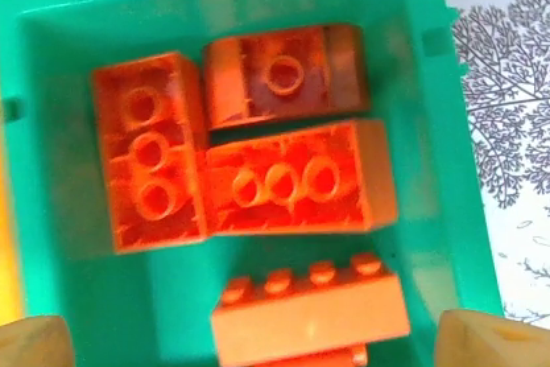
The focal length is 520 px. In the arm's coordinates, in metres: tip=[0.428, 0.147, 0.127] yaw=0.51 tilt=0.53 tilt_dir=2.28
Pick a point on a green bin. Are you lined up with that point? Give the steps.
Green bin: pixel (172, 354)
Where the gripper would land: (284, 253)
Error right in the picture ≈ -0.045 m
Error up in the picture ≈ -0.040 m
Picture right, in the arm's axes = (cos(yaw), sin(yaw)) = (cos(0.51), sin(0.51)) = (0.873, 0.488)
Picture up, in the arm's axes = (-sin(yaw), cos(yaw)) = (-0.488, 0.873)
Move = error right × picture right + error up × picture up = -0.045 × (0.873, 0.488) + (-0.040) × (-0.488, 0.873) = (-0.020, -0.057) m
Target = tip + move = (0.428, 0.147) + (-0.020, -0.057) = (0.408, 0.090) m
Distance to move = √((-0.020)² + (-0.057)²) = 0.060 m
Lined up (within 0.02 m)? 0.060 ≥ 0.02, so no
